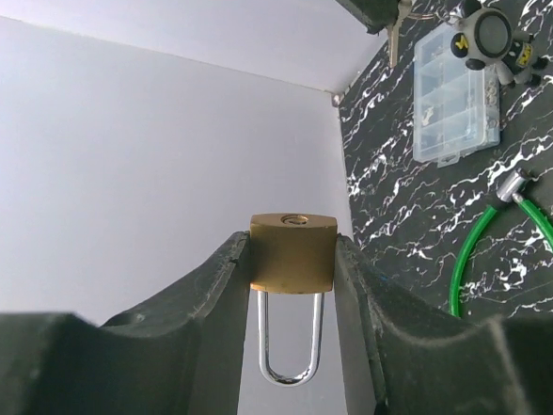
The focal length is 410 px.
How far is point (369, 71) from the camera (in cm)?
89.5
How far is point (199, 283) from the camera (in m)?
0.09
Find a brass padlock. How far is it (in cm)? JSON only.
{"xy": [292, 238], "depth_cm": 13.5}
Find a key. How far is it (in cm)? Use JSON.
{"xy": [395, 29], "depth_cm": 18.8}
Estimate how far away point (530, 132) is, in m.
0.49
